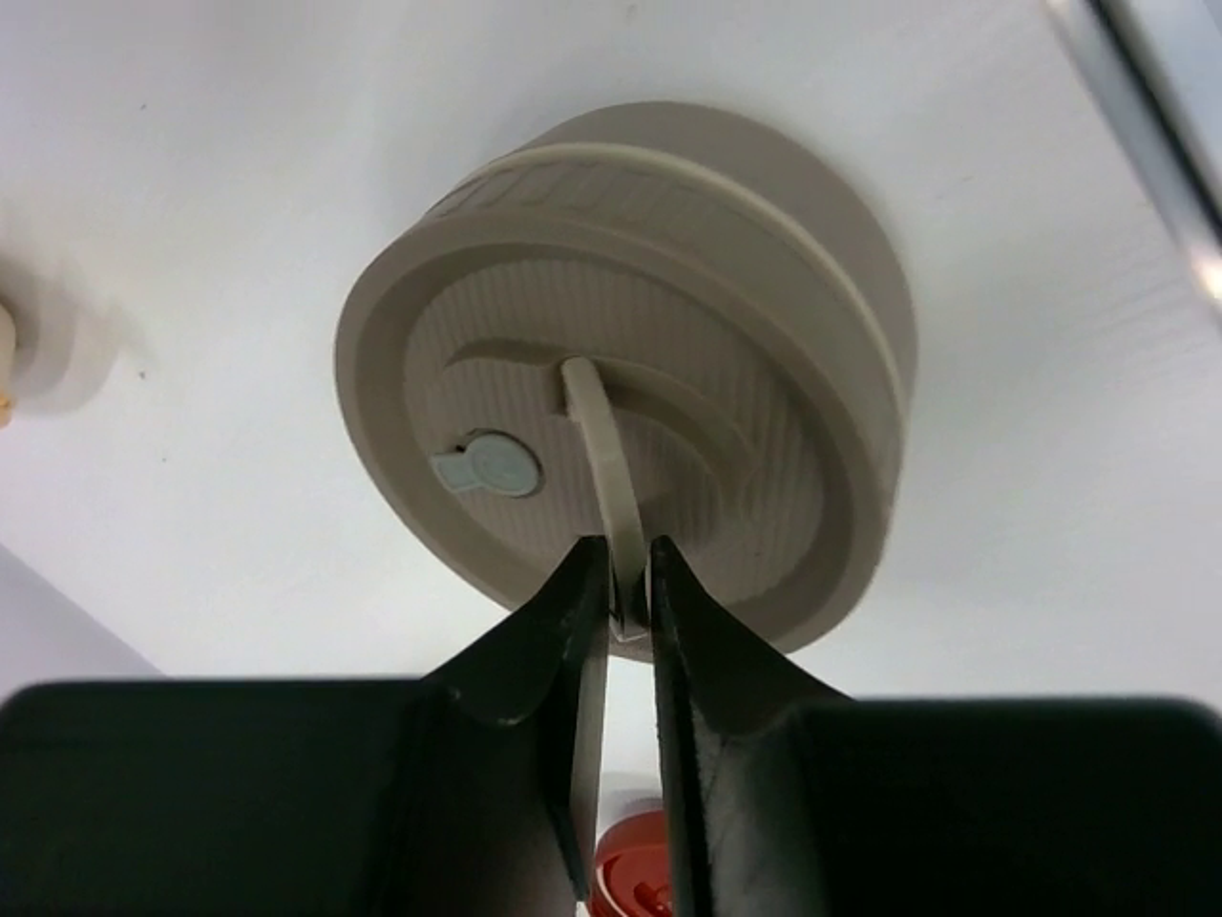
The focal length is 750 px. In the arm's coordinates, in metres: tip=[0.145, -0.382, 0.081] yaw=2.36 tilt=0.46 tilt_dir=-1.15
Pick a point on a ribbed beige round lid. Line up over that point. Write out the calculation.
Ribbed beige round lid: pixel (669, 243)
Going straight down, the gripper lands at: (736, 376)
Offset right in the picture ≈ 0.004 m
Offset up in the picture ≈ 0.064 m
Picture right, in the arm's axes = (cos(yaw), sin(yaw)) = (cos(2.36), sin(2.36)) = (-0.710, 0.704)
Picture up, in the arm's axes = (-sin(yaw), cos(yaw)) = (-0.704, -0.710)
Move = offset right × picture right + offset up × picture up = 0.004 × (-0.710, 0.704) + 0.064 × (-0.704, -0.710) = (-0.048, -0.043) m
New position = tip + move = (0.145, -0.382) + (-0.048, -0.043) = (0.097, -0.425) m
Distance to move = √((-0.048)² + (-0.043)²) = 0.064 m
Lined up before the move (within 0.02 m)? 0.064 ≥ 0.02, so no
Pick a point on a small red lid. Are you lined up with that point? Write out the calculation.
Small red lid: pixel (631, 858)
Going straight down, the gripper lands at: (736, 376)
Offset right in the picture ≈ -0.022 m
Offset up in the picture ≈ -0.279 m
Picture right, in the arm's axes = (cos(yaw), sin(yaw)) = (cos(2.36), sin(2.36)) = (-0.710, 0.704)
Picture up, in the arm's axes = (-sin(yaw), cos(yaw)) = (-0.704, -0.710)
Move = offset right × picture right + offset up × picture up = -0.022 × (-0.710, 0.704) + (-0.279) × (-0.704, -0.710) = (0.212, 0.183) m
New position = tip + move = (0.145, -0.382) + (0.212, 0.183) = (0.357, -0.199) m
Distance to move = √(0.212² + 0.183²) = 0.280 m
Lined up (within 0.02 m)? 0.280 ≥ 0.02, so no
